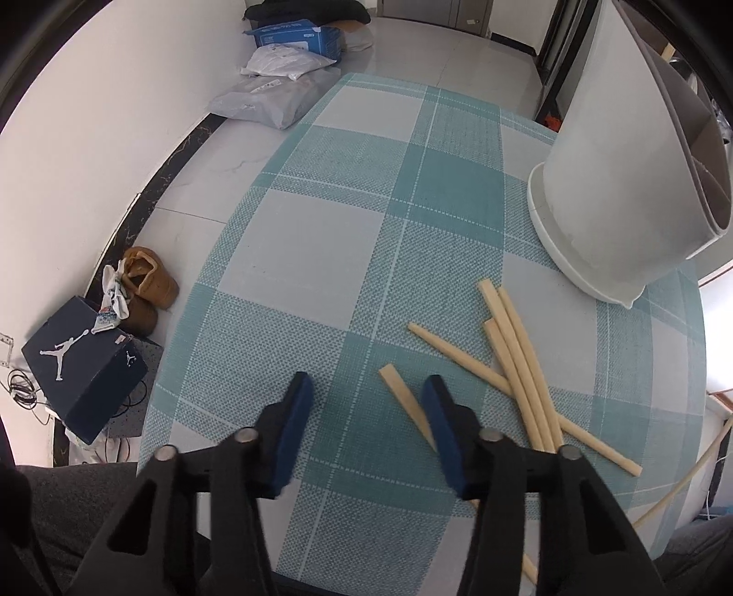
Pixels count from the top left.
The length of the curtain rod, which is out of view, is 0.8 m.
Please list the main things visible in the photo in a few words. Wooden sticks, tablecloth, white container, dark blue box, brown shoes, plastic packages
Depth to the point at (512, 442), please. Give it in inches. 2.8
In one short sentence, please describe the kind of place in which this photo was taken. The photo was taken indoors, in a room with white walls and a pale, glossy floor.
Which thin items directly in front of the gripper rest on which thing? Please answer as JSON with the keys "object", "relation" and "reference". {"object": "wooden sticks", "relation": "on", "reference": "checked tablecloth"}
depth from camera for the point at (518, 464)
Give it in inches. 2.4
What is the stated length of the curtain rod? 0.8 m
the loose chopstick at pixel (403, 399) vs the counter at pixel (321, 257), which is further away counter
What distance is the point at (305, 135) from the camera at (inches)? 7.0
